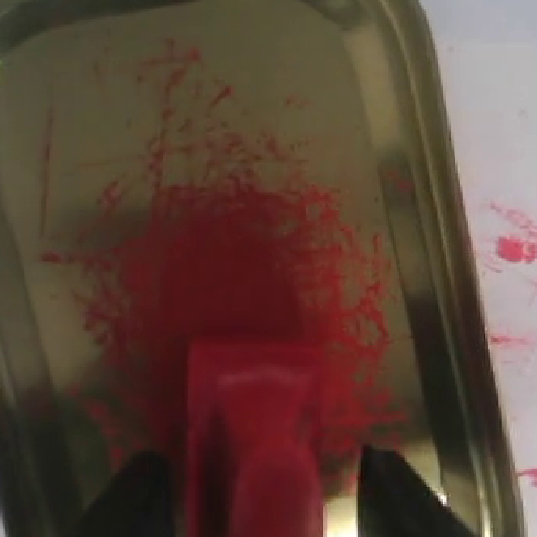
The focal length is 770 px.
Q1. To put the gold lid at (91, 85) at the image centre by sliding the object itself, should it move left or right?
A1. right

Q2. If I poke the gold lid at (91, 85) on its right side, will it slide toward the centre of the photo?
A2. no

